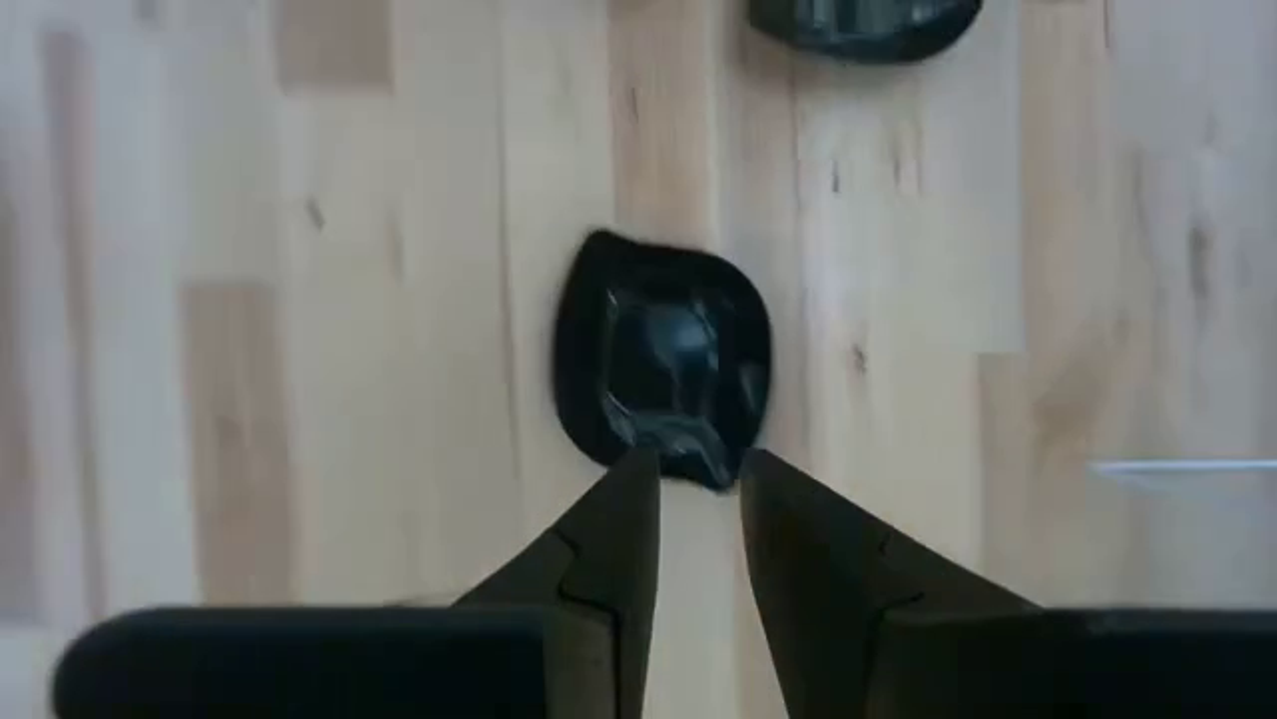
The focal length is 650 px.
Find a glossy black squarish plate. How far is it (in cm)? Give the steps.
Location: (663, 330)
Opposite edges: (555, 336), (769, 385)
Apparent size = sqrt((769 - 555)^2 + (385 - 336)^2) = 220 px
Physical size: about 9.0 cm
Depth = focal length * physical size / apparent size = 650 * 9.0 / 220 = 26.6 cm
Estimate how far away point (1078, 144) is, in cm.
27.9
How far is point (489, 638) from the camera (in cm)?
3.5
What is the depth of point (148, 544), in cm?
26.4
